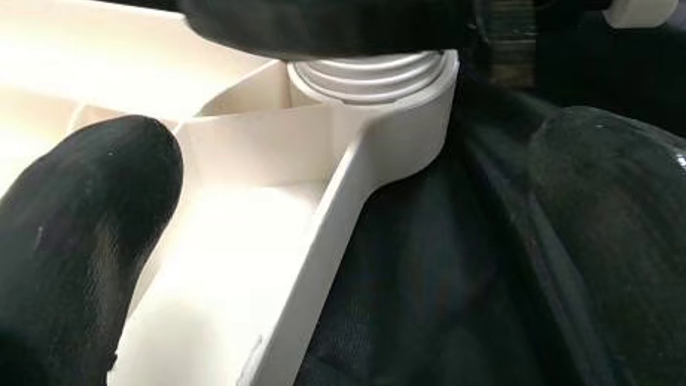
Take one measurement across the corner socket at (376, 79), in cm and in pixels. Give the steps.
True size ≈ 4.5 cm
Opposite edges: (294, 86), (440, 75)
Size in pixels = sqrt((440 - 294)^2 + (86 - 75)^2) = 146 px
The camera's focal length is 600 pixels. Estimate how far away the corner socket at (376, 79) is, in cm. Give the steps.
Distance from the camera = focal length * true size / size in pixels = 600 * 4.5 / 146 = 18.5 cm
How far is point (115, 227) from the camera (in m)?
0.07
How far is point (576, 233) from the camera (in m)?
0.08
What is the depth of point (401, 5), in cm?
12.8
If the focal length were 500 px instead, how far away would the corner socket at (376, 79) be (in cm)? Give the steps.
Distance from the camera = focal length * true size / size in pixels = 500 * 4.5 / 146 = 15.4 cm
